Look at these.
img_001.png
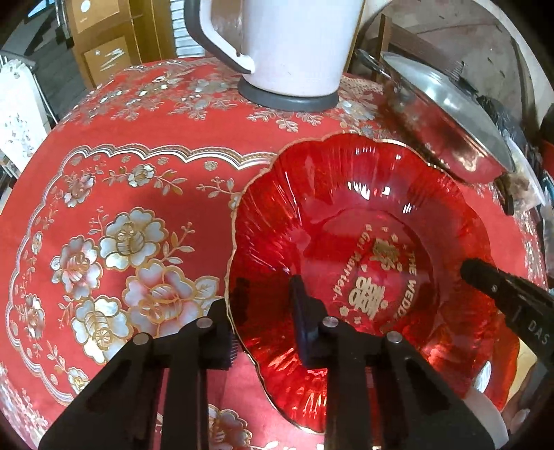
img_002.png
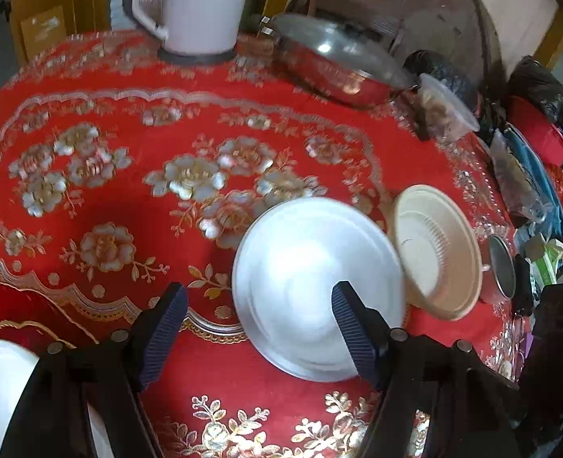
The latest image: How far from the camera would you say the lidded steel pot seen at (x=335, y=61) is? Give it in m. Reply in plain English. The lidded steel pot seen at (x=335, y=61) has a depth from the camera of 0.266 metres.
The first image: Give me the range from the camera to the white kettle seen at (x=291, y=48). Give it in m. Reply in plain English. The white kettle seen at (x=291, y=48) is at a depth of 0.159 metres.
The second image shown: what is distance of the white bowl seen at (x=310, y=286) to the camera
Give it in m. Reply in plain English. From the lens, the white bowl seen at (x=310, y=286) is about 0.198 metres away.
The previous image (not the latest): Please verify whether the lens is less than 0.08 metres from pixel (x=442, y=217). no
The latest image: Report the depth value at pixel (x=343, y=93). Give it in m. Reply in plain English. In camera coordinates, pixel (x=343, y=93) has a depth of 0.327 metres.
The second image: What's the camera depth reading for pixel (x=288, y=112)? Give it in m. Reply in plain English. The distance between the lens and pixel (x=288, y=112) is 0.303 metres.
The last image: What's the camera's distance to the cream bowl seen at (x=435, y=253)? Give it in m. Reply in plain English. The cream bowl seen at (x=435, y=253) sits 0.265 metres from the camera.
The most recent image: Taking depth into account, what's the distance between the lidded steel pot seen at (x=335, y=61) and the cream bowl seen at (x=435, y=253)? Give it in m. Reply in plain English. distance from the lidded steel pot seen at (x=335, y=61) to the cream bowl seen at (x=435, y=253) is roughly 0.276 metres
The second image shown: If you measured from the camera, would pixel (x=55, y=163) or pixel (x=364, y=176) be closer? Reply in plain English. From the camera's viewpoint, the closer of pixel (x=55, y=163) and pixel (x=364, y=176) is pixel (x=55, y=163).
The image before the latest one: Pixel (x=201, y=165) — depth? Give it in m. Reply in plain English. The distance between the lens and pixel (x=201, y=165) is 0.176 metres.
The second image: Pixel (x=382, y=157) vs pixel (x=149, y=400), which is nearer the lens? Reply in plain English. Between pixel (x=149, y=400) and pixel (x=382, y=157), the nearer to the camera turns out to be pixel (x=149, y=400).
